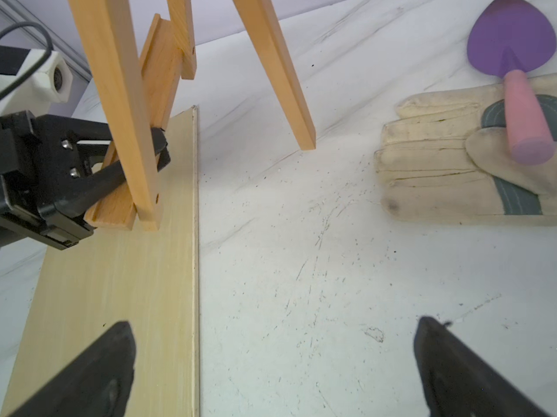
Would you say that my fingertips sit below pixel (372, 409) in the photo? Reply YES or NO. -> NO
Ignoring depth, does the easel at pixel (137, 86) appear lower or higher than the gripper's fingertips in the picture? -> higher
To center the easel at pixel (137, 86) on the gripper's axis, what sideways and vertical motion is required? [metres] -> left: 0.059 metres and up: 0.061 metres
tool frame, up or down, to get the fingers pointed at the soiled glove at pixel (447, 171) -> down
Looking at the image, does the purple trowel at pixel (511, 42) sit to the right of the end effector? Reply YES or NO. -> YES
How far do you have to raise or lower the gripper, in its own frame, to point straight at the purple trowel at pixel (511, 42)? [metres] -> up: 0.062 metres
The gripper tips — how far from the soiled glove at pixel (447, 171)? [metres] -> roughly 0.245 metres
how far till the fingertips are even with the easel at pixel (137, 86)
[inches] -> roughly 2.6 inches
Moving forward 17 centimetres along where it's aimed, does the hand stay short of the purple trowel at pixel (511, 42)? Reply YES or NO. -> YES
